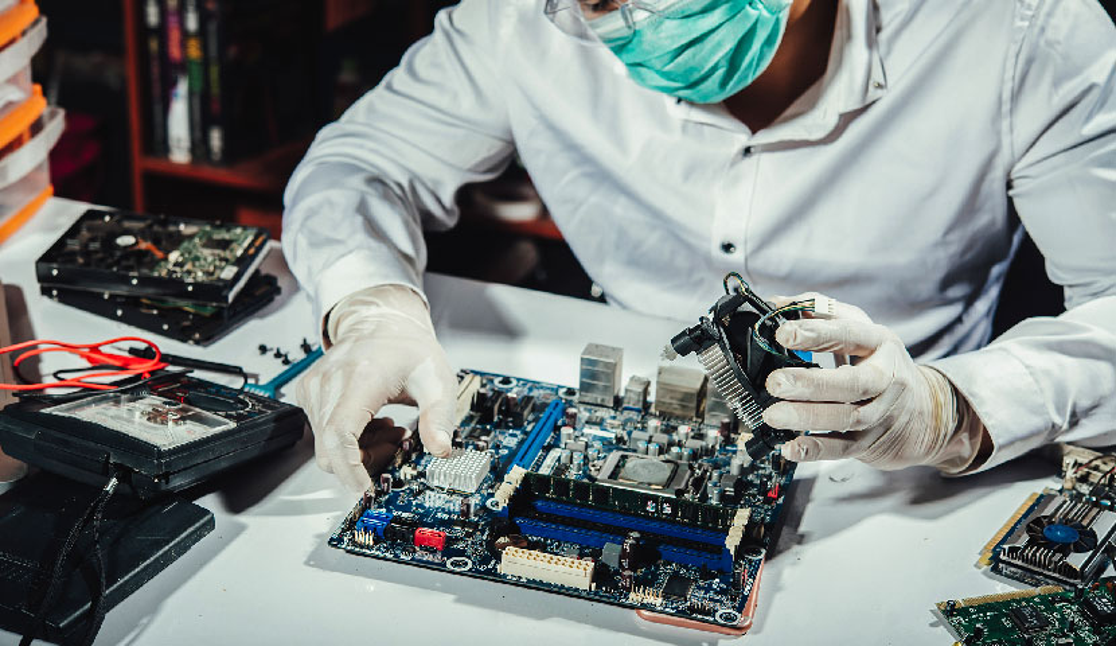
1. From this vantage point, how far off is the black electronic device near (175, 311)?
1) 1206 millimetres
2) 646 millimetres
1)
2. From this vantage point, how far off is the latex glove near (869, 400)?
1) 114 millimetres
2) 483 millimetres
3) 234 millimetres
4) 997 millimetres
4)
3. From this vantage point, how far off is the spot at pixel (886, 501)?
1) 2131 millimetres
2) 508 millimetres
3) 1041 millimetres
3)
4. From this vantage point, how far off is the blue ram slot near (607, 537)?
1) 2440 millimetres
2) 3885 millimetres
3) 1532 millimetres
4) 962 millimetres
4)
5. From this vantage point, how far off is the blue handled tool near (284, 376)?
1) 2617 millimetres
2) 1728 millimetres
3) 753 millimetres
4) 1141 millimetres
4)
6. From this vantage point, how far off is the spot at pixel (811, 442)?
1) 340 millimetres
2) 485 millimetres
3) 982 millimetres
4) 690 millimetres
3)
